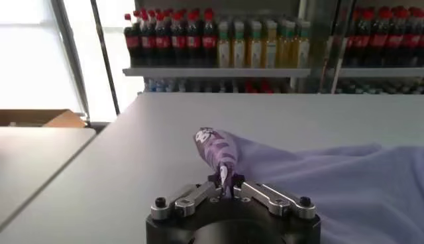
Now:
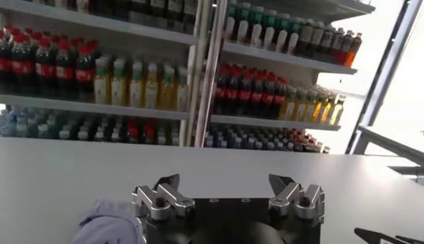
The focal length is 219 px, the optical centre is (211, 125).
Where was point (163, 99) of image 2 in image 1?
[283, 57]
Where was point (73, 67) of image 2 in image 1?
[201, 36]
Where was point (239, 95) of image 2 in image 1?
[371, 41]
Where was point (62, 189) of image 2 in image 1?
[267, 128]
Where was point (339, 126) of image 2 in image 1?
out of view
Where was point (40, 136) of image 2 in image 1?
hidden
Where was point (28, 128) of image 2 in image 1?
hidden
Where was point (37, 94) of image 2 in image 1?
[174, 65]
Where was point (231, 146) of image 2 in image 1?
hidden
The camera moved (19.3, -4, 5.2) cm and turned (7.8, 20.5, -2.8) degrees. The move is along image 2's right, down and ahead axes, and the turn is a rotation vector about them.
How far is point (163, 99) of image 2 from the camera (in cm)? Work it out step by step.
Same point in image 1: (283, 57)
Lens distortion: small
Without the rotation = (283, 57) rotated by (-7.8, -20.5, 2.8) degrees = (203, 93)
Parallax in x = 203 - 163 = 40 px
Pixels from centre = 203 - 211 = -8 px
Depth = (focal length × move right - pixels from centre × move ahead) / parallax = (219 × 19.3 - (-8) × 5.2) / 40 = (4226.7 - (-41.6)) / 40 = 4268.3 / 40 = 106.7 cm
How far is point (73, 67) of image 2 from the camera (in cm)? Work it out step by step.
Same point in image 1: (201, 36)
Lens distortion: small
Without the rotation = (201, 36) rotated by (-7.8, -20.5, 2.8) degrees = (124, 61)
Parallax in x = 124 - 73 = 51 px
Pixels from centre = 124 - 211 = -87 px
Depth = (focal length × move right - pixels from centre × move ahead) / parallax = (219 × 19.3 - (-87) × 5.2) / 51 = (4226.7 - (-452.4)) / 51 = 4679.1 / 51 = 91.7 cm
